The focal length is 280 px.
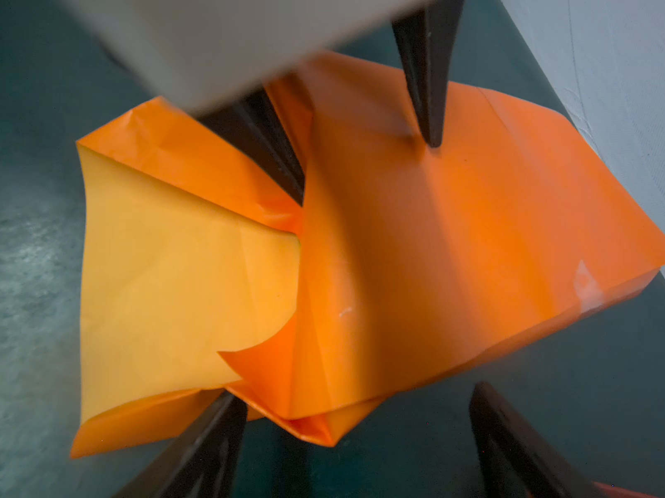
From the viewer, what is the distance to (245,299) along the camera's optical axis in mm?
149

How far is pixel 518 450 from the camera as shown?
67mm

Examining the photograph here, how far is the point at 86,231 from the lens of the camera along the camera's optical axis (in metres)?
0.138

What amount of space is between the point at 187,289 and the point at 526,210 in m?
0.168

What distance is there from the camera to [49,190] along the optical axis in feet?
0.459

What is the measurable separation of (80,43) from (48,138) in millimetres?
70

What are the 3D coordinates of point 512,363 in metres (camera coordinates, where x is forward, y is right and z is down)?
(0.197, 0.132, 0.078)

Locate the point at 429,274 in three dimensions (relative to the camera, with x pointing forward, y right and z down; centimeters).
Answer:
(10.1, 3.6, 0.9)

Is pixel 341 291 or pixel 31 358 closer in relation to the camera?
pixel 341 291

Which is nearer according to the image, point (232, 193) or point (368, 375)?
point (368, 375)

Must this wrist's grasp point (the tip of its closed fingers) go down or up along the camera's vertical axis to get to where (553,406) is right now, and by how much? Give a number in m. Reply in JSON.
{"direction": "down", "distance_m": 0.058}

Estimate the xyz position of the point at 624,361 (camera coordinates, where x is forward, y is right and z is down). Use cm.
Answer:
(24.2, 27.0, 9.7)

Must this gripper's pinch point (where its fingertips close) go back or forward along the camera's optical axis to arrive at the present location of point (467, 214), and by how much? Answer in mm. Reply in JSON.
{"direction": "forward", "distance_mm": 20}

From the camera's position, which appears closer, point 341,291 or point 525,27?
point 341,291

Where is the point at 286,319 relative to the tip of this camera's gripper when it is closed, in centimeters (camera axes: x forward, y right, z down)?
(5.6, -3.1, -1.4)

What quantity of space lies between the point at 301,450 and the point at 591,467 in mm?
210

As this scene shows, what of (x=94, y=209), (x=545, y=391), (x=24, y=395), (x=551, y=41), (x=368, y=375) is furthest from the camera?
(x=551, y=41)

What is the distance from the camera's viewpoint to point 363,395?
0.279 ft

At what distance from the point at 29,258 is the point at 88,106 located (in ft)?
0.283

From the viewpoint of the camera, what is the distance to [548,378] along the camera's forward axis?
20.3 cm

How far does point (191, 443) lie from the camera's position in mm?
76

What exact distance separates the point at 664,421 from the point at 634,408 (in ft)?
0.138

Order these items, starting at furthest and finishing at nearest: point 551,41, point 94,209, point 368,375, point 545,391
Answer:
point 551,41
point 545,391
point 94,209
point 368,375

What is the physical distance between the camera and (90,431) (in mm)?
110

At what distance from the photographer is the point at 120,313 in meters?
0.130

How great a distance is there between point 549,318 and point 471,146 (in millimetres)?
79

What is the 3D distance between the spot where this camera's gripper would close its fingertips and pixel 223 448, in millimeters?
42
